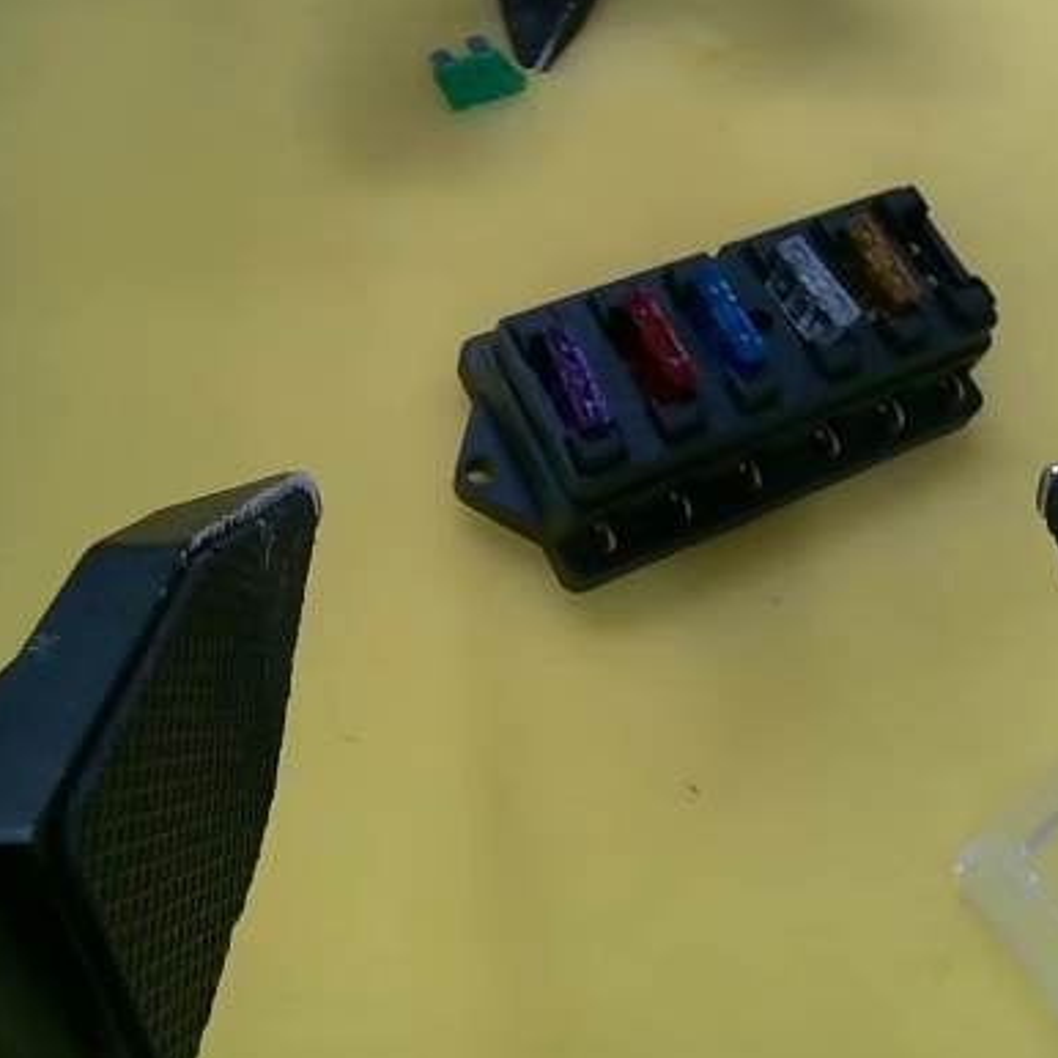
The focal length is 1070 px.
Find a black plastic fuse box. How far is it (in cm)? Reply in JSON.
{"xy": [661, 404], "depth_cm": 17.4}
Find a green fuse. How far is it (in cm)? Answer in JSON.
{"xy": [472, 80], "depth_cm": 23.5}
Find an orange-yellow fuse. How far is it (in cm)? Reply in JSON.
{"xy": [889, 272], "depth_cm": 19.0}
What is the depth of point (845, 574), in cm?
19.9
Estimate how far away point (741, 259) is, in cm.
19.2
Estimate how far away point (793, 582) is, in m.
0.197
